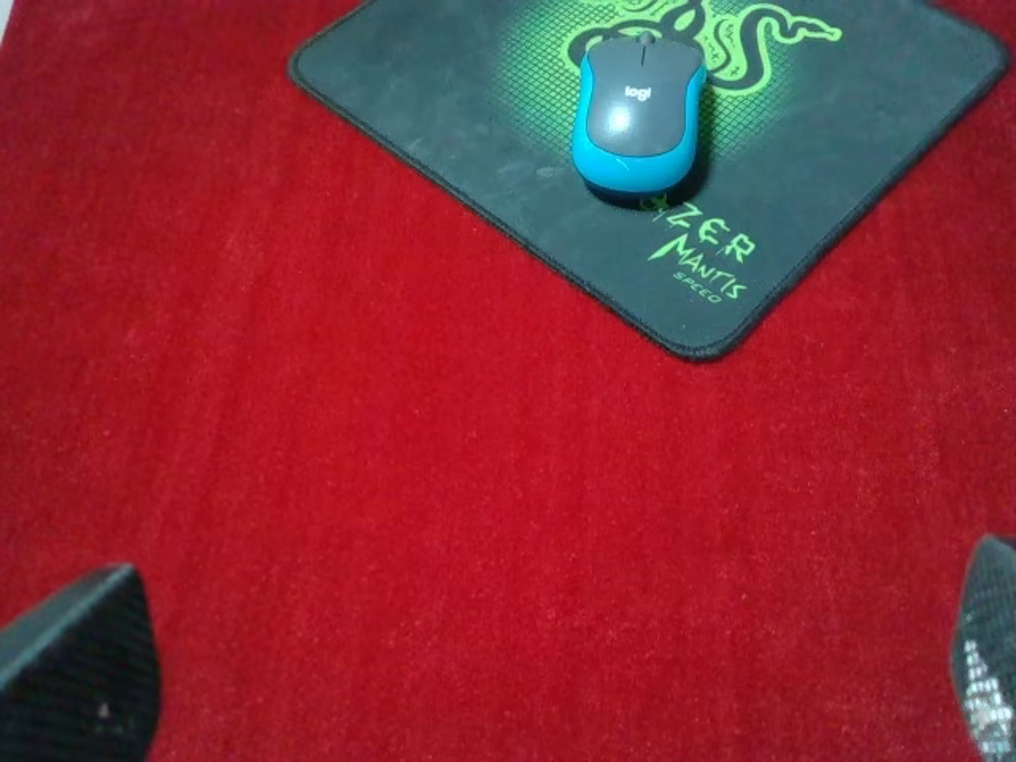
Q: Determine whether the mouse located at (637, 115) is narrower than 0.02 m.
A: no
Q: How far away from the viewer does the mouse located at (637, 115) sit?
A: around 41.7 cm
